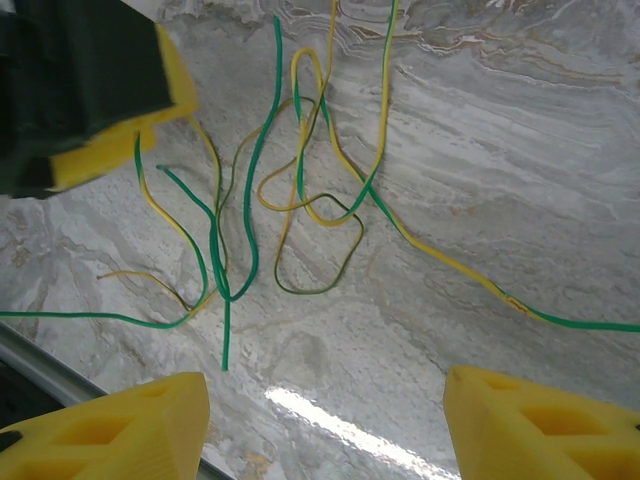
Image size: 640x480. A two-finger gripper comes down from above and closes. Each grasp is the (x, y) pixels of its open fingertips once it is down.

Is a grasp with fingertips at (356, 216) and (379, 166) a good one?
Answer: No

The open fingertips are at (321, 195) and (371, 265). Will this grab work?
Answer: Yes

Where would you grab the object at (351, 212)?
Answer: [[345, 181], [391, 202]]

